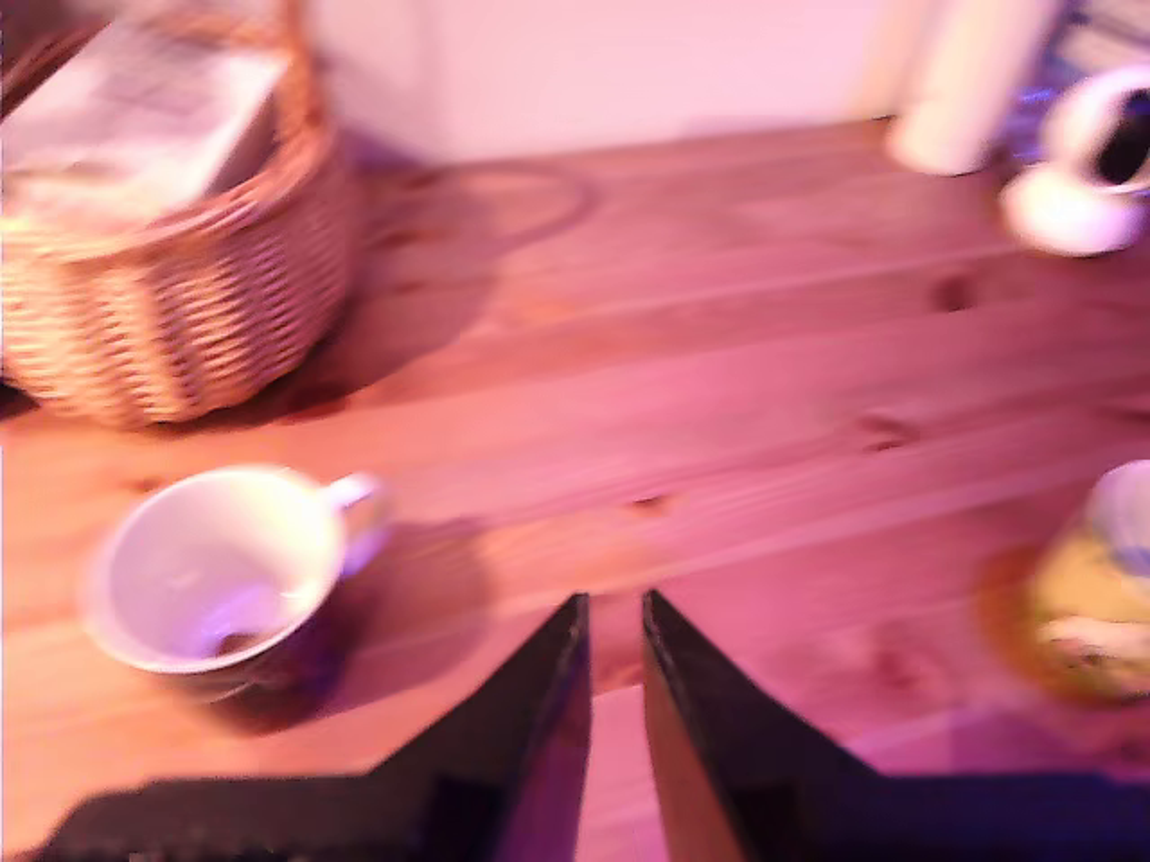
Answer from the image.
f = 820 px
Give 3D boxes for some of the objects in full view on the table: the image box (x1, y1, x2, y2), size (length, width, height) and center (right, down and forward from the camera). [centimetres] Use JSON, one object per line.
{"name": "white mug", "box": [83, 465, 390, 700], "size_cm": [12.7, 8.3, 8.0], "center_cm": [-11.6, 6.2, 33.3]}

